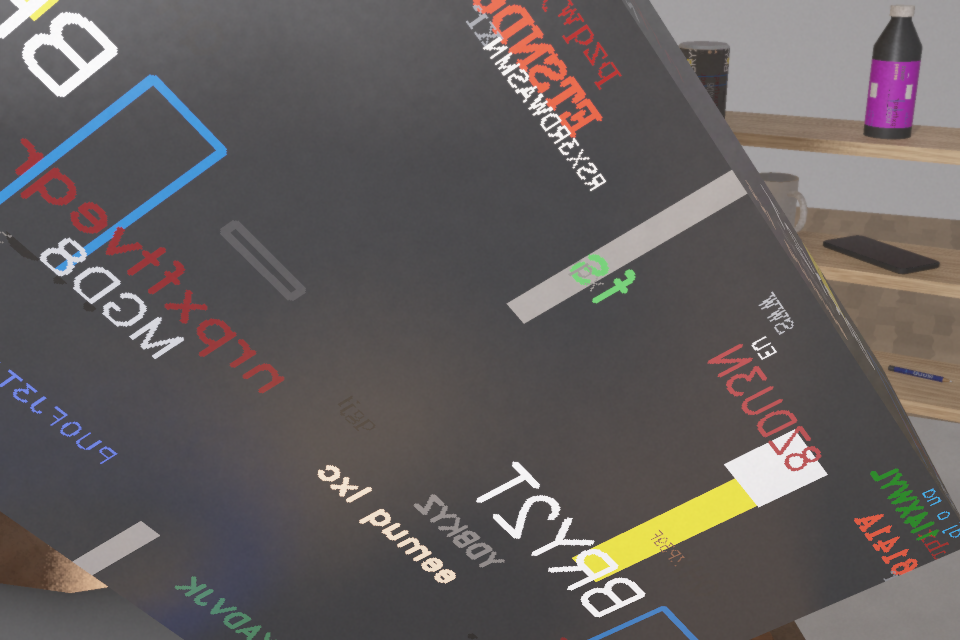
Question: Compared with the spot at 751,487, is the spot at 908,333 closer to the camera?
Answer: No

Question: I need to know: is the spot at 558,36 nearer the camera than the spot at 246,328 is?
Answer: Yes

Question: quick check: the spot at 806,624 or the spot at 765,616 closer to cam?
Answer: The spot at 765,616

Question: What's the spatial distance between the spot at 806,624 and the spot at 765,616? A rough figure will do.
Answer: About 24 cm

Question: Could you estimate how far the spot at 632,241 is from the camera? A rough figure will do.
Answer: About 17 cm

Question: What's the spatial distance between the spot at 558,36 and the spot at 632,241? A rough figure will do.
Answer: About 4 cm

Question: Calculate the distance from the spot at 908,333 to the spot at 751,487. A rough figure will do.
Answer: About 324 cm

